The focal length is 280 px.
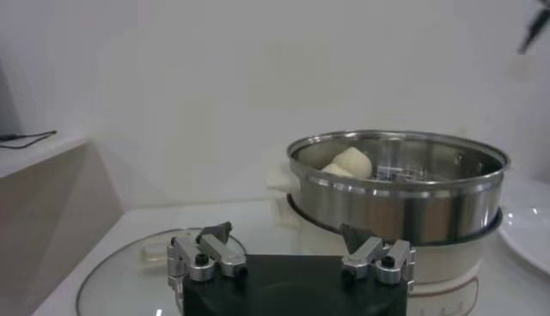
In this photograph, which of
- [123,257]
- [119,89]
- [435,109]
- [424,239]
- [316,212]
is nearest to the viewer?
[424,239]

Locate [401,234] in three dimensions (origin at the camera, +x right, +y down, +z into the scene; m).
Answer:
(0.138, 0.083, 0.311)

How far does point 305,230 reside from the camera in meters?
0.388

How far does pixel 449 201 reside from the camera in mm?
296

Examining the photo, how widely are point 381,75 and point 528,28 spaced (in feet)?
1.241

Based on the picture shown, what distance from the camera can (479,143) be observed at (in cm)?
42.5

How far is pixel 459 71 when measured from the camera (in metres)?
0.718

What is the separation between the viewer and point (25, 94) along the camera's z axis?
66.9cm

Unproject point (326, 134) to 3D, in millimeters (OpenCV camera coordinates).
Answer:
(93, -45, 519)

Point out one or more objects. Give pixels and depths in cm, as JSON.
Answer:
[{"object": "steamer", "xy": [394, 201], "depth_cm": 30.2}, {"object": "cover", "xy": [129, 275], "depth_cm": 50.0}]

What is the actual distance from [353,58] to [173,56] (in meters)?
0.435

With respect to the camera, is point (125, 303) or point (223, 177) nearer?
point (125, 303)

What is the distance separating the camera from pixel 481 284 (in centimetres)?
44.9

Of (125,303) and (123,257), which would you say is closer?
(125,303)

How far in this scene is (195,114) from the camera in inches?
27.89

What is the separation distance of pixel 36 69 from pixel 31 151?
0.742 ft

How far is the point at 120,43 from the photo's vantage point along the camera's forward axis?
0.650 metres

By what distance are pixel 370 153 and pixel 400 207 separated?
0.234 m
